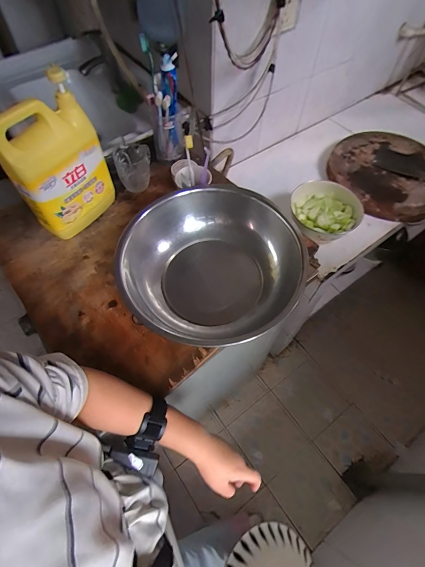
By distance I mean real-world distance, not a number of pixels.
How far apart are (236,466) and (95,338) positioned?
0.332m

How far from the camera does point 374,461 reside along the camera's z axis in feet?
4.113

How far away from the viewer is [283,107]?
1050 millimetres

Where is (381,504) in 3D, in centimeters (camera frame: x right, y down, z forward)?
(59.9, 78.1, 108.4)

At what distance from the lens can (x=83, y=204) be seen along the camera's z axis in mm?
667

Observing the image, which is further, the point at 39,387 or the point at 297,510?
the point at 297,510

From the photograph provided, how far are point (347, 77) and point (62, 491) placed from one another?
1453 millimetres

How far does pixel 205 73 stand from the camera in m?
0.837

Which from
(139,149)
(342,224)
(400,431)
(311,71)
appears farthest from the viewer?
(400,431)

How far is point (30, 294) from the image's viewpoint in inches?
25.32

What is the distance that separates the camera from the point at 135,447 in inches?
17.01

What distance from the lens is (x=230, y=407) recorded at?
1.324 metres

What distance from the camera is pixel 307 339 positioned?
1.512m

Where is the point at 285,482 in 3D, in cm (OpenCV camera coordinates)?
(28.2, 76.8, 118.4)

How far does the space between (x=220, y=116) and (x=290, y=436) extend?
123.2 centimetres

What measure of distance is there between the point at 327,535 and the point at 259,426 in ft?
1.406

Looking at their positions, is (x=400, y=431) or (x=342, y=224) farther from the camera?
(x=400, y=431)

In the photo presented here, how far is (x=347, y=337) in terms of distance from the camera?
5.057ft

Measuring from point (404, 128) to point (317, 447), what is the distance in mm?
1402

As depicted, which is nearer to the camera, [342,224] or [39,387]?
[39,387]

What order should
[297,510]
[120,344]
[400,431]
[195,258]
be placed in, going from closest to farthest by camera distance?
[120,344] < [195,258] < [297,510] < [400,431]

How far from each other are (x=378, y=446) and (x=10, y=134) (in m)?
1.596

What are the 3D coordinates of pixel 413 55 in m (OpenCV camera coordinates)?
(0.845, -0.956, 1.286)
